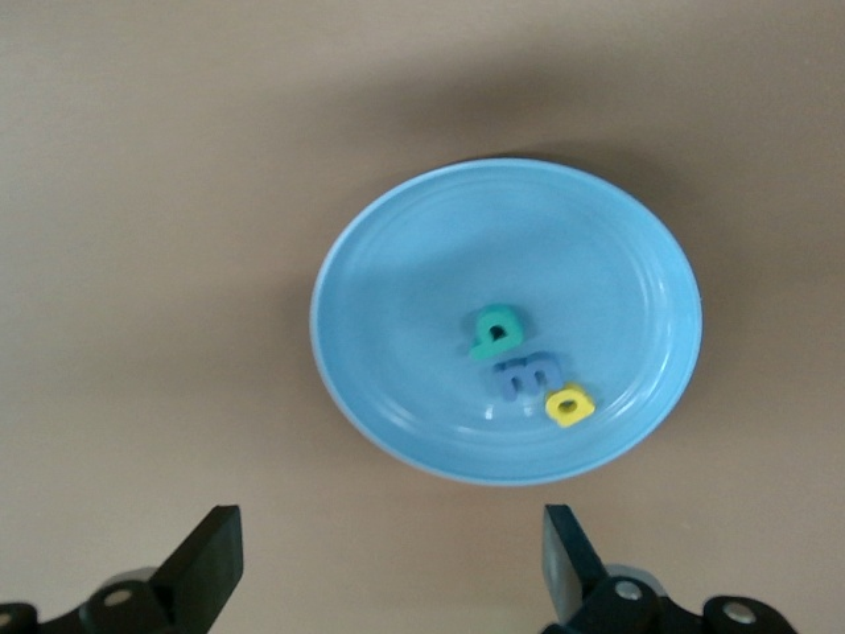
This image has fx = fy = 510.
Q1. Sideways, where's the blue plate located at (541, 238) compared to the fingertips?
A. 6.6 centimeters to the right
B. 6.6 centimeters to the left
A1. A

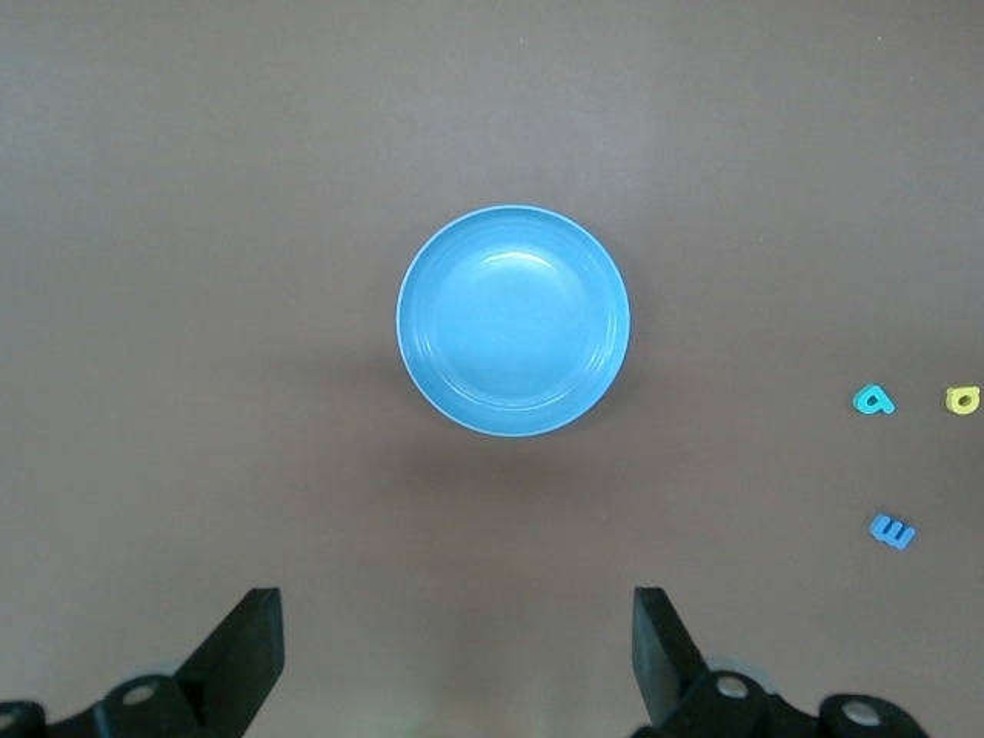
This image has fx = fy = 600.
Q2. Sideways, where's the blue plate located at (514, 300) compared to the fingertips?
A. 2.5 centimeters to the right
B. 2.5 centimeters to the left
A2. A

